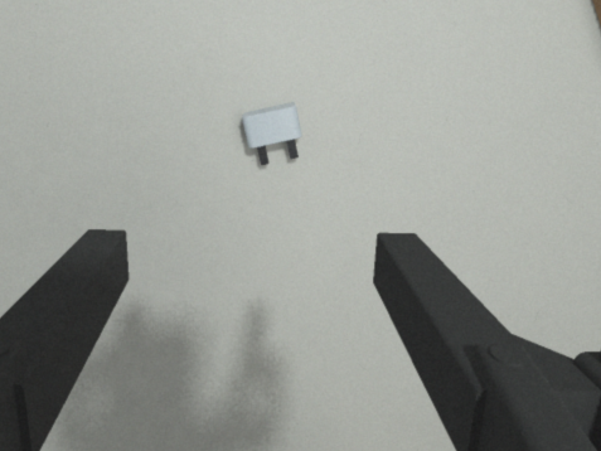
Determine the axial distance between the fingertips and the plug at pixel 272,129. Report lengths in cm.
24.4 cm
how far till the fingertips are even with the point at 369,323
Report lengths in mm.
268 mm
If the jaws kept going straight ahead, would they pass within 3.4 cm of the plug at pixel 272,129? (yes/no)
yes
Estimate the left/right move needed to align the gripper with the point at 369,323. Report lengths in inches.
3.9 in right
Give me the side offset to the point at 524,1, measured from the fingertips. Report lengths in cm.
18.7 cm right
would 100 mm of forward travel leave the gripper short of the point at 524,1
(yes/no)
yes
